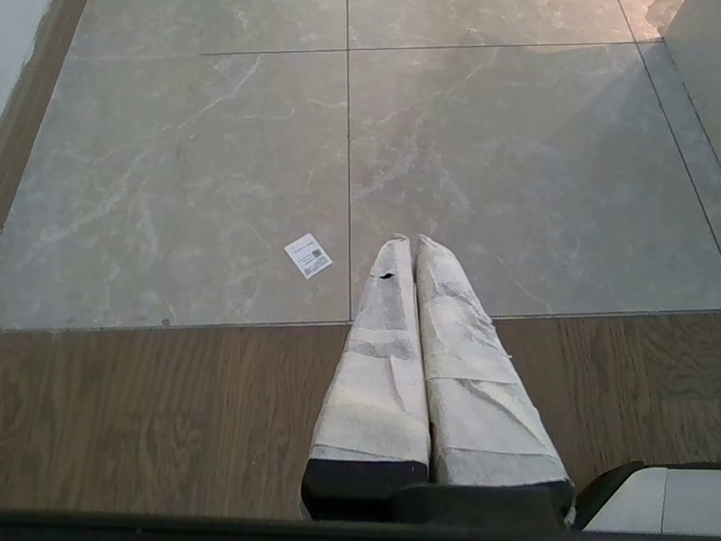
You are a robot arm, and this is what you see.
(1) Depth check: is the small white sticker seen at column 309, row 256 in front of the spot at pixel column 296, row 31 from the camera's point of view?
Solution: yes
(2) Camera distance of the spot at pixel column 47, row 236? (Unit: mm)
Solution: about 849 mm
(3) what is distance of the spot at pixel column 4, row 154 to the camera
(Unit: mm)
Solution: about 877 mm
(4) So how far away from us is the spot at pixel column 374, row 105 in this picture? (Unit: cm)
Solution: about 99.2 cm
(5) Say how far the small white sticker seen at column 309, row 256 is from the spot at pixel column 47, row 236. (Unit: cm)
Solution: about 46.0 cm
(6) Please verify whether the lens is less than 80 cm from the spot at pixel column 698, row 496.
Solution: yes
